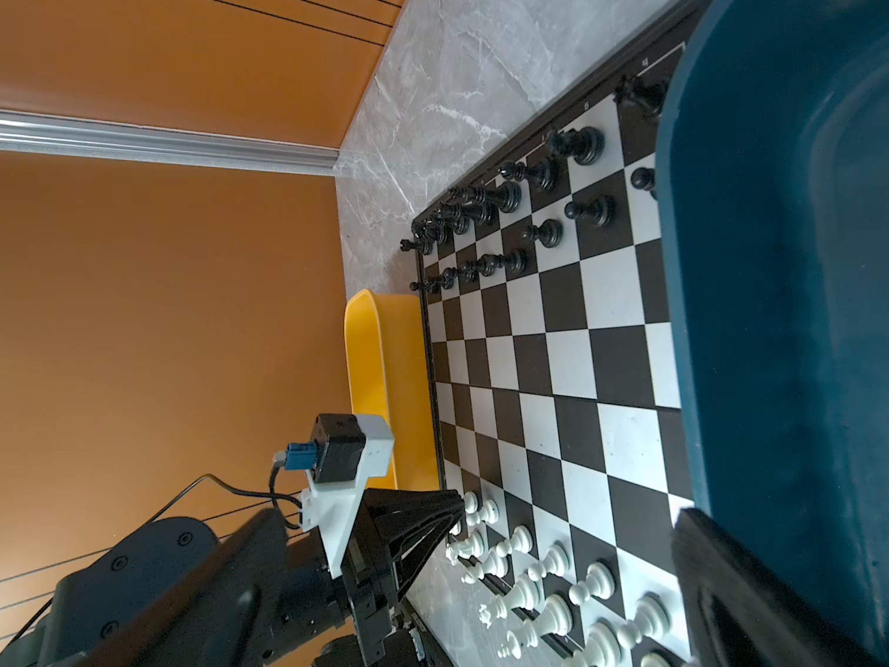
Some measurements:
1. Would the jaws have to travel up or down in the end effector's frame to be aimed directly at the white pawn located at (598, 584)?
down
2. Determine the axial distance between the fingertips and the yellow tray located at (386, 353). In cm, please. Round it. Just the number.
27
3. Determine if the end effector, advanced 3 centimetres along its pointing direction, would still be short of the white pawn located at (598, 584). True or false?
True.
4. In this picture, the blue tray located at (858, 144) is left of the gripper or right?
right
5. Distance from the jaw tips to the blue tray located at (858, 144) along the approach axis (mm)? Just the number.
75
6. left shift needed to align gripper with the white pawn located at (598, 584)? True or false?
False.
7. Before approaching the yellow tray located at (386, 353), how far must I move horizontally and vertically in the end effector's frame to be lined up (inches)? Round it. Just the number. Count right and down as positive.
[-3, 5]
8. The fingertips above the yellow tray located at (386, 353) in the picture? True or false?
False.
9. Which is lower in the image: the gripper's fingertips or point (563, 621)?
Point (563, 621).
